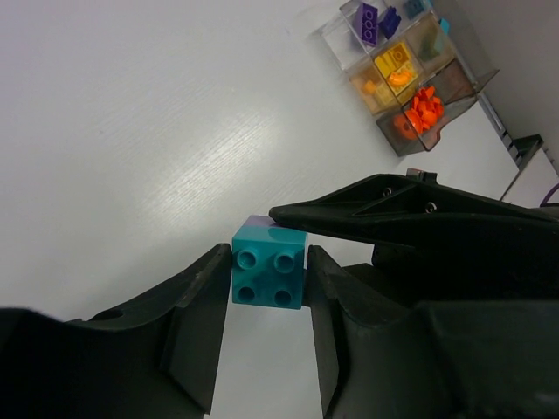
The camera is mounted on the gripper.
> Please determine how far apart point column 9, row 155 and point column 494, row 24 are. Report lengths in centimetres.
roughly 79.3 cm
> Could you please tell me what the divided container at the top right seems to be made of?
Clear plastic
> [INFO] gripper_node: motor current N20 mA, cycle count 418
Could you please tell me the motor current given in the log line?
N20 mA
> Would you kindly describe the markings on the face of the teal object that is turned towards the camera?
It has four round, hollow-looking circles arranged in two rows of two.
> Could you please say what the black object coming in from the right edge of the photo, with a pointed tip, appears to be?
It appears to be a black robotic gripper finger or jaw.
